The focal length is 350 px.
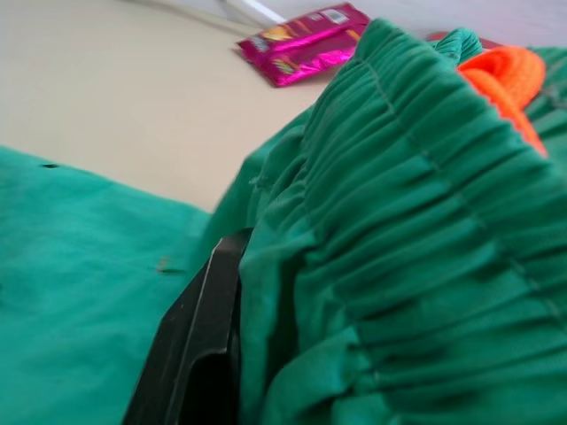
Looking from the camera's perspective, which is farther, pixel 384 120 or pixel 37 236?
pixel 37 236

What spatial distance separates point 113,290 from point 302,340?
0.147m

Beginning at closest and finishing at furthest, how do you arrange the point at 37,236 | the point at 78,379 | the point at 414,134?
the point at 414,134, the point at 78,379, the point at 37,236

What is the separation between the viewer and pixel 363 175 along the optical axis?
0.063 m

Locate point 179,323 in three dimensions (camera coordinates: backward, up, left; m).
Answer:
(-0.061, -0.020, 0.018)

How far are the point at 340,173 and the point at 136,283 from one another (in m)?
0.151

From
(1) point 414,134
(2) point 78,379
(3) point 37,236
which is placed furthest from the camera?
(3) point 37,236

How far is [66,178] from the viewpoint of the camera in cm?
22.9

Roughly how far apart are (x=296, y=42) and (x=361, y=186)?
19.39 inches

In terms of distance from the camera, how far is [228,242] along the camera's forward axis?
7.7 centimetres

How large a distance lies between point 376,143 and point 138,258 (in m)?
0.178

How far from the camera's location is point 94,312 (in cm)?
16.6

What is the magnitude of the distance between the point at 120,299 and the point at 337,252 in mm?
150

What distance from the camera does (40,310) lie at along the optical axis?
16.3 centimetres

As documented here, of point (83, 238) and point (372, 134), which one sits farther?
point (83, 238)

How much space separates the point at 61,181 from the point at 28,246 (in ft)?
0.168

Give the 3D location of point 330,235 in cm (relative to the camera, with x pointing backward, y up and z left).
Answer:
(-6.3, -0.5, -0.8)

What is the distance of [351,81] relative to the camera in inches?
3.09

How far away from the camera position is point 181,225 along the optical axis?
0.227 meters

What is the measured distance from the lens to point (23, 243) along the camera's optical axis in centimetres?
19.5

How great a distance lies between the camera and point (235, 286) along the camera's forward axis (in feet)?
0.213

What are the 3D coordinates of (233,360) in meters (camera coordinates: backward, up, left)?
(-0.057, -0.025, 0.008)

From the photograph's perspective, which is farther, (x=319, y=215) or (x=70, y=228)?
(x=70, y=228)
